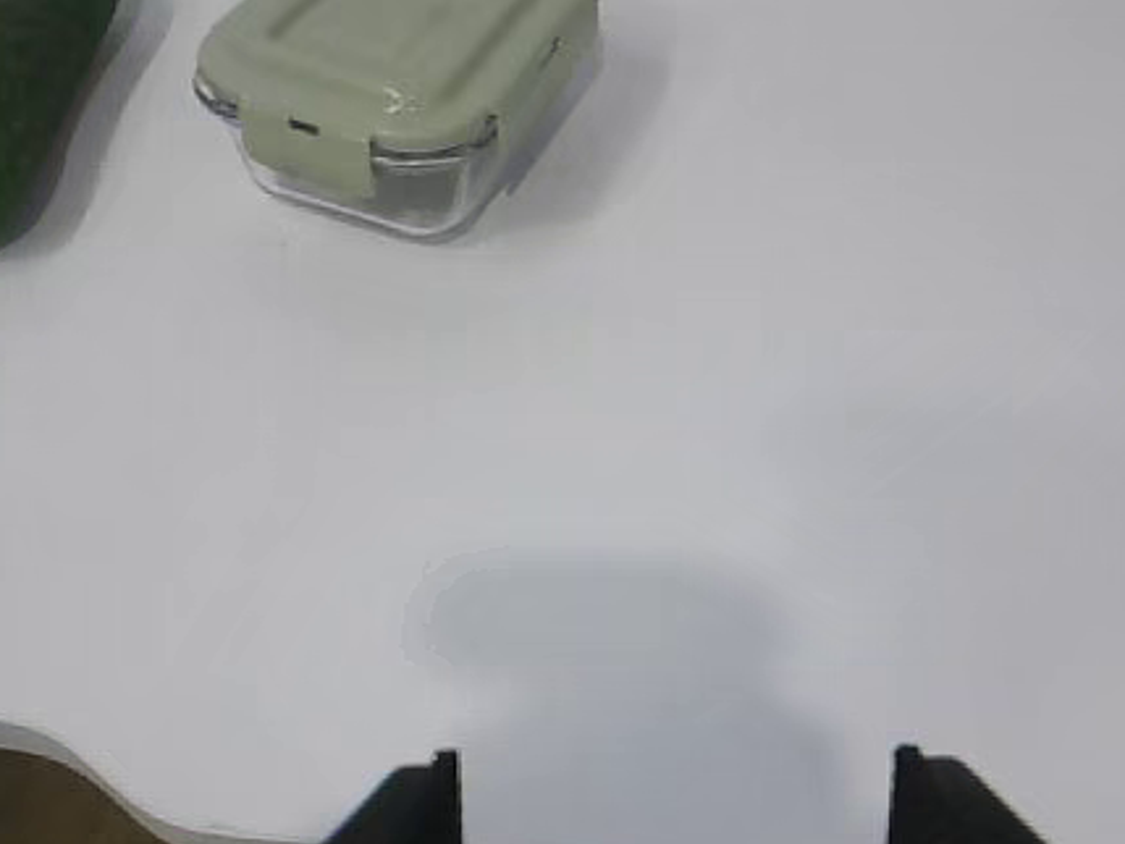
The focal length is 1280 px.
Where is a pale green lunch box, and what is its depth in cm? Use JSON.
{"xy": [389, 111], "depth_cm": 40.6}
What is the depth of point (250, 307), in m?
0.43
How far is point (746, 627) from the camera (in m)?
0.37
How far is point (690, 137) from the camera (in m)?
0.50
